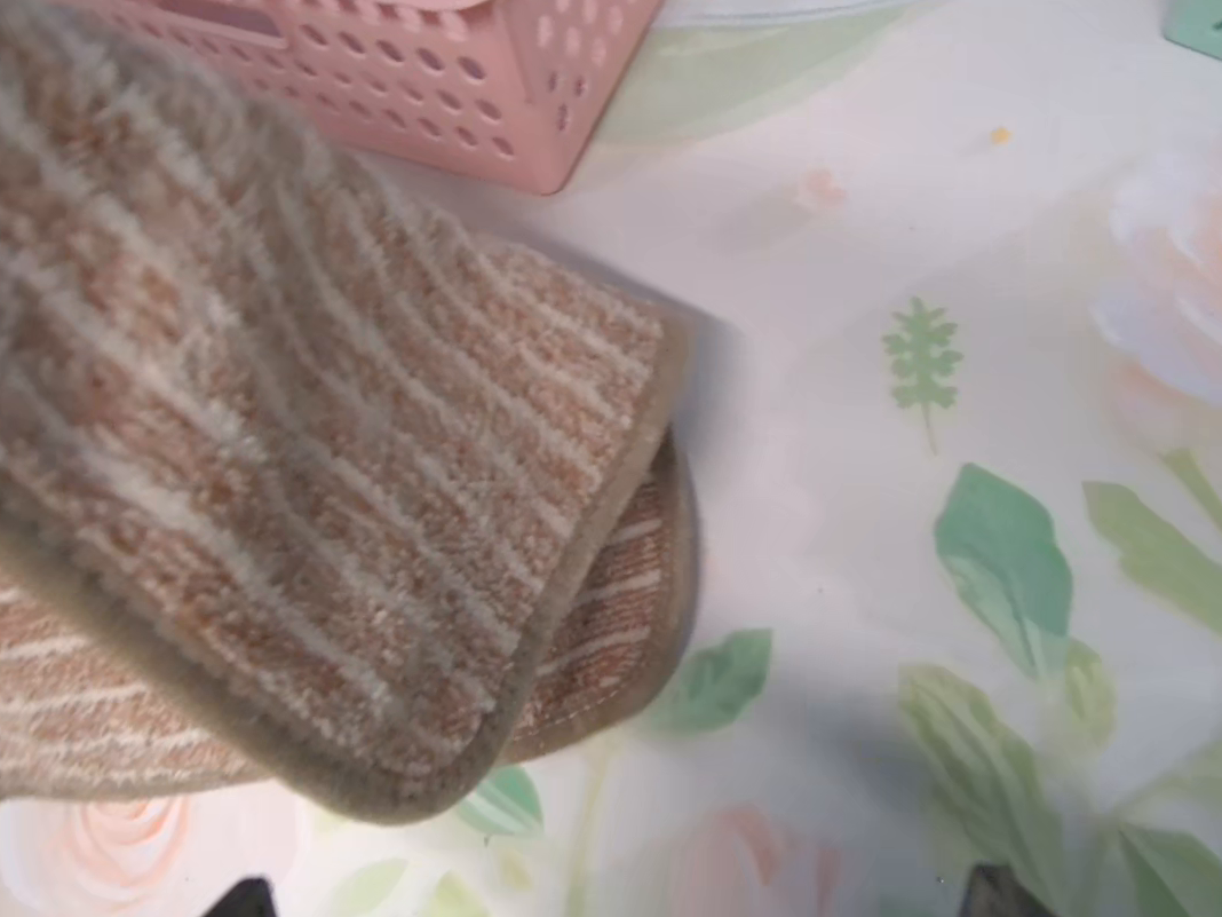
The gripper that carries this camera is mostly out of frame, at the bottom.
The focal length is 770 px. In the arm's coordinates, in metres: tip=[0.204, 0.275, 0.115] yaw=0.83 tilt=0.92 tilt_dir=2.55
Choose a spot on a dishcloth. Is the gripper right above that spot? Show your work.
Dishcloth: at (41, 449)
Going straight down, the gripper lands at: (675, 872)
Error right in the image ≈ -0.076 m
Error up in the image ≈ 0.051 m
Image right, in the arm's axes = (cos(yaw), sin(yaw)) = (cos(0.83), sin(0.83)) = (0.675, 0.738)
Image up, in the arm's axes = (-sin(yaw), cos(yaw)) = (-0.738, 0.675)
Move = error right × image right + error up × image up = -0.076 × (0.675, 0.738) + 0.051 × (-0.738, 0.675) = (-0.089, -0.022) m
Target = tip + move = (0.204, 0.275) + (-0.089, -0.022) = (0.115, 0.253) m
Length of the move = √((-0.089)² + (-0.022)²) = 0.092 m
Lined up (within 0.02 m)? 0.092 ≥ 0.02, so no
